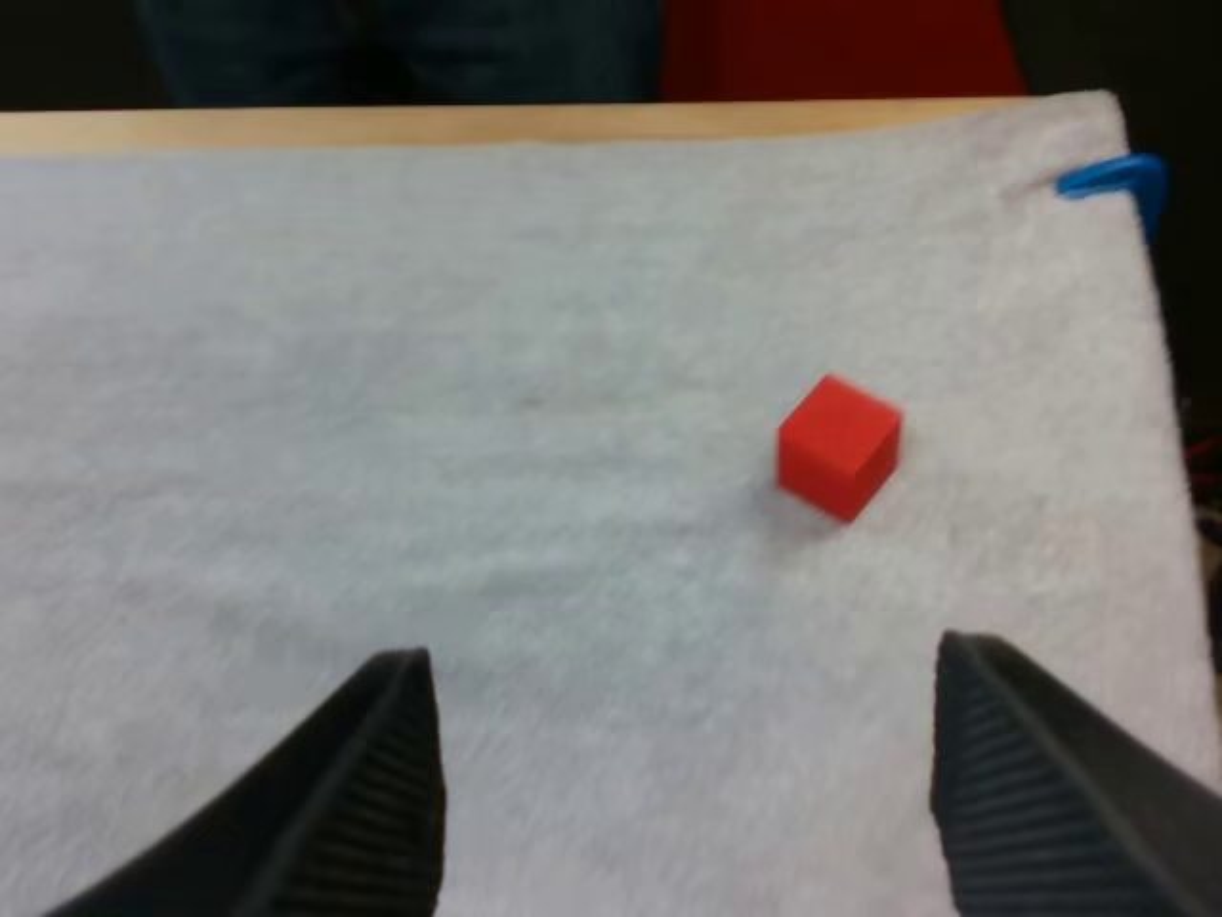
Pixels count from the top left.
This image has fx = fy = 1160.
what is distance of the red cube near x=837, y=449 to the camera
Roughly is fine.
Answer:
0.49 metres.
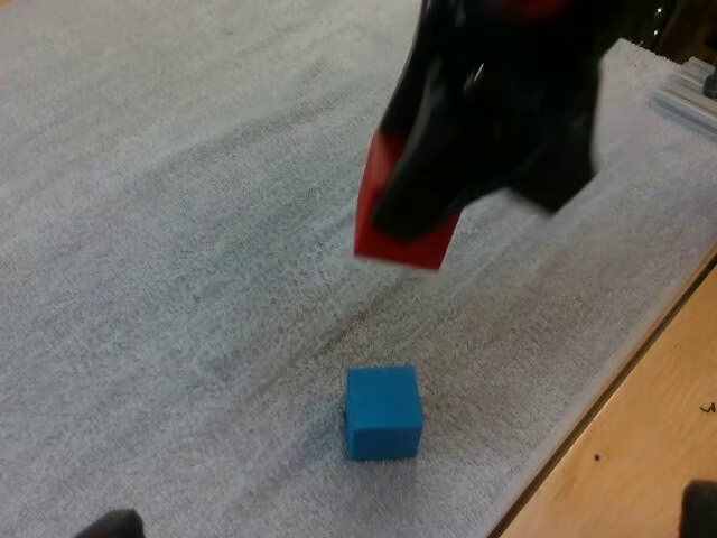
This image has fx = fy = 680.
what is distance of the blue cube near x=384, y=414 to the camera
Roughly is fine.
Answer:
0.38 metres.
